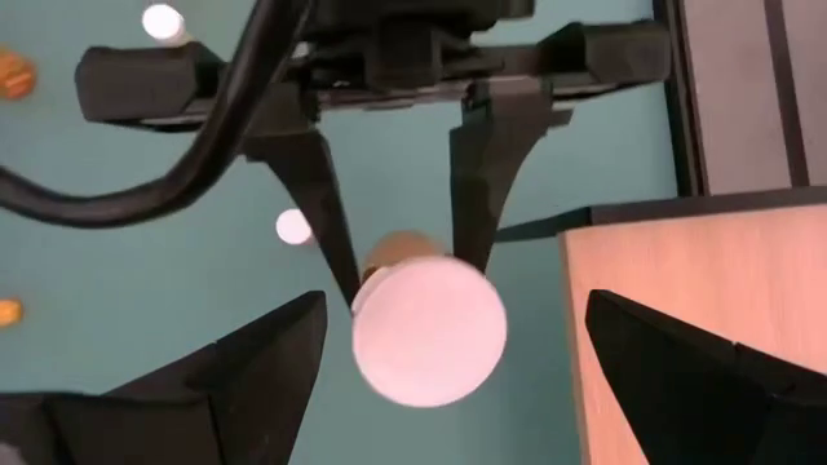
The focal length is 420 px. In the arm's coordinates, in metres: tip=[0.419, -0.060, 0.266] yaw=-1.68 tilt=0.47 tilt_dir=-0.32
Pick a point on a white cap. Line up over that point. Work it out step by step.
White cap: at (429, 310)
Where the gripper would land: (449, 302)
Gap right in the image ≈ -0.005 m
Gap up in the image ≈ -0.003 m
Image right, in the arm's axes = (cos(yaw), sin(yaw)) = (cos(-1.68), sin(-1.68)) = (-0.109, -0.994)
Image up, in the arm's axes = (-sin(yaw), cos(yaw)) = (0.994, -0.109)
Move = gap right × image right + gap up × image up = -0.005 × (-0.109, -0.994) + (-0.003) × (0.994, -0.109) = (-0.002, 0.005) m
New position = tip + move = (0.419, -0.060) + (-0.002, 0.005) = (0.417, -0.055) m
Distance to move = √((-0.002)² + 0.005²) = 0.005 m
Already lined up (within 0.02 m)? 0.005 < 0.02, so yes
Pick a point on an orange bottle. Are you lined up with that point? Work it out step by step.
Orange bottle: at (18, 75)
Where the gripper would land: (449, 302)
Gap right in the image ≈ -0.312 m
Gap up in the image ≈ 0.167 m
Image right, in the arm's axes = (cos(yaw), sin(yaw)) = (cos(-1.68), sin(-1.68)) = (-0.109, -0.994)
Image up, in the arm's axes = (-sin(yaw), cos(yaw)) = (0.994, -0.109)
Move = gap right × image right + gap up × image up = -0.312 × (-0.109, -0.994) + 0.167 × (0.994, -0.109) = (0.200, 0.292) m
New position = tip + move = (0.419, -0.060) + (0.200, 0.292) = (0.619, 0.232) m
Distance to move = √(0.200² + 0.292²) = 0.354 m
Lined up (within 0.02 m)? 0.354 ≥ 0.02, so no
